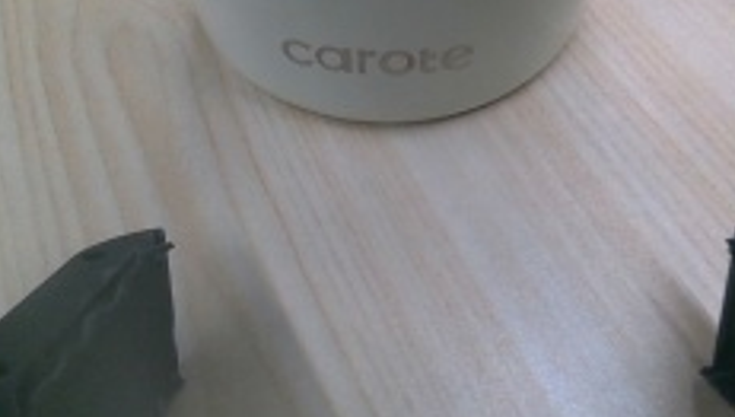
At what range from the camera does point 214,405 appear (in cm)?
10.1

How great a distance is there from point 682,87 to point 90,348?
11.0cm

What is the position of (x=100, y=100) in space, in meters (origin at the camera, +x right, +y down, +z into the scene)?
(-0.049, -0.020, 0.129)

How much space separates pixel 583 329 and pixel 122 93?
9.1 centimetres

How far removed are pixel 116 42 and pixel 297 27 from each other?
0.048 m

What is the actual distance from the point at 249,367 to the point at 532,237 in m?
0.049

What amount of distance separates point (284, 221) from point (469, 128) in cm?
3.7

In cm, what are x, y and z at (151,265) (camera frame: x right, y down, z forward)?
(-2.6, 0.7, 8.3)

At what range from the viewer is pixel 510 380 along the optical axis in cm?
10.1

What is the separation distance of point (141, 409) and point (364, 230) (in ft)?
0.152

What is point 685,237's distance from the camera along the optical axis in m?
0.112

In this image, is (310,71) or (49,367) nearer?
(49,367)

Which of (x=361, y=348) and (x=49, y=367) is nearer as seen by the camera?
(x=49, y=367)

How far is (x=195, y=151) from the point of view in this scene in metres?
0.123

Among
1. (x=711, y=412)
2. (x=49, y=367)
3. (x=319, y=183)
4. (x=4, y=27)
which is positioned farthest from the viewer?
(x=4, y=27)

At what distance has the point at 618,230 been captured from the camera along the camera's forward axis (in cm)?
11.3

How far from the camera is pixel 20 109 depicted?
128mm

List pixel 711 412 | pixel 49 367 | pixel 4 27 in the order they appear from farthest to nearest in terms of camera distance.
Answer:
pixel 4 27 > pixel 711 412 > pixel 49 367

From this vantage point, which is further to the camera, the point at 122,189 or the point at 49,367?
the point at 122,189

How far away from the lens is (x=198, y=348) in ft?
0.347

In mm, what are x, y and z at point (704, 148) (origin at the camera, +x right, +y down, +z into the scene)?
(59, -11, 120)

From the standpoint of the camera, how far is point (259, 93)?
5.04 inches

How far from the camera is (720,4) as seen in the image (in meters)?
0.136
